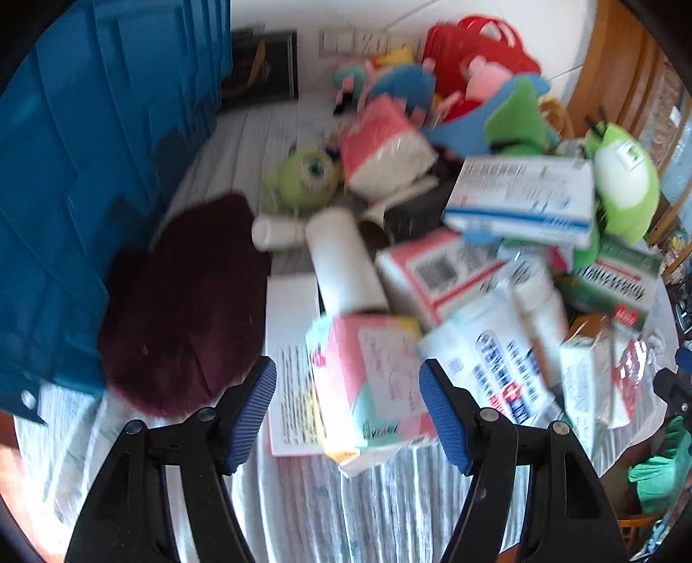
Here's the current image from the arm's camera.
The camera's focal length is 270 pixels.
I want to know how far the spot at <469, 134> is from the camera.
approx. 0.229 m
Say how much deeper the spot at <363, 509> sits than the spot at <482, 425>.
approx. 0.069 m
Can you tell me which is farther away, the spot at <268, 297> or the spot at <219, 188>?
the spot at <219, 188>
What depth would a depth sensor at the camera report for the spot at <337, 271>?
approx. 0.192 m
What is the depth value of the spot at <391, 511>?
approx. 0.136 m
